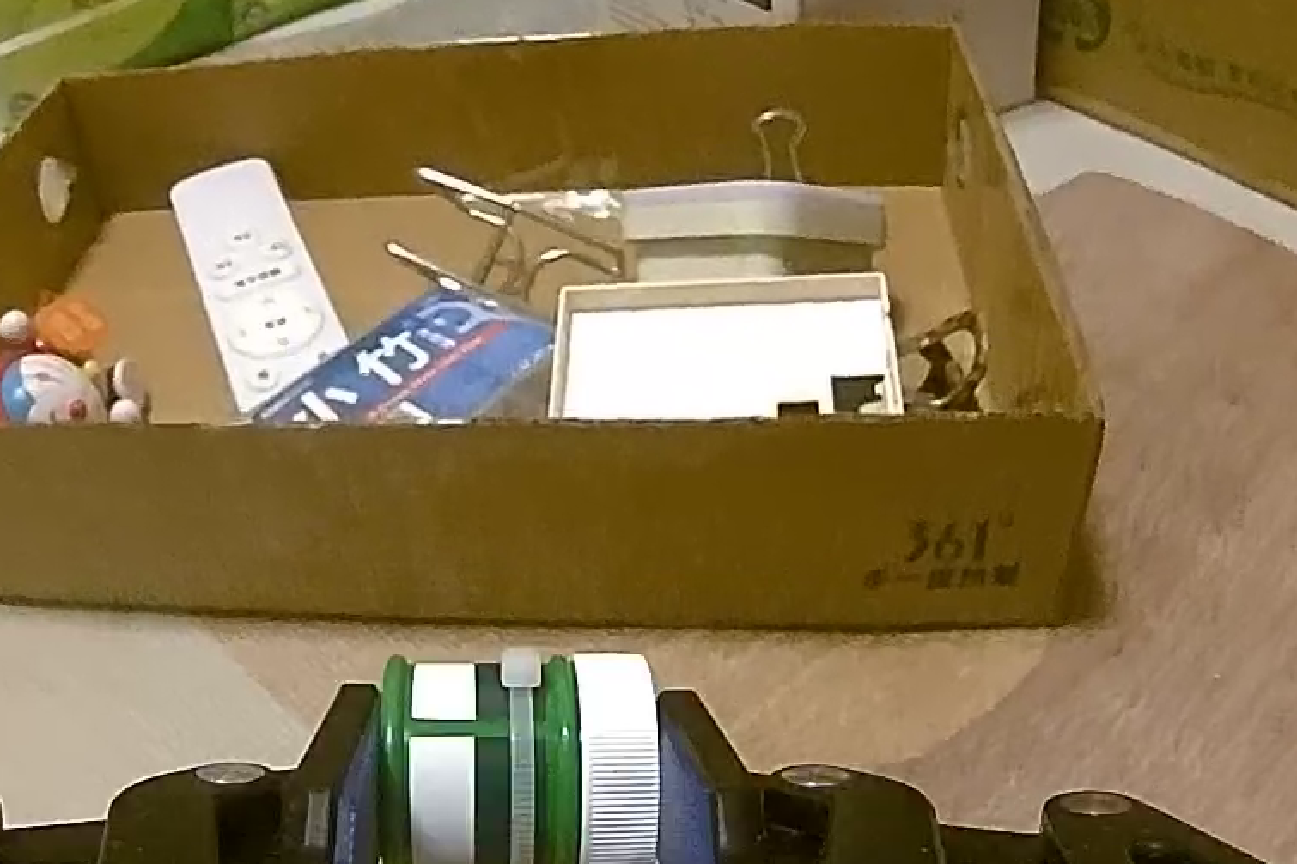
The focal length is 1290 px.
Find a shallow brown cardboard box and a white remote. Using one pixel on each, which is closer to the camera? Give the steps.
Shallow brown cardboard box: pixel (792, 523), depth ≈ 27.4 cm
White remote: pixel (267, 304), depth ≈ 40.4 cm
Depths: 27.4 < 40.4
Closer: shallow brown cardboard box
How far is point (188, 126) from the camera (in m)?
0.469
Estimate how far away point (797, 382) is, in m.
0.321
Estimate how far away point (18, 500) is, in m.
0.302
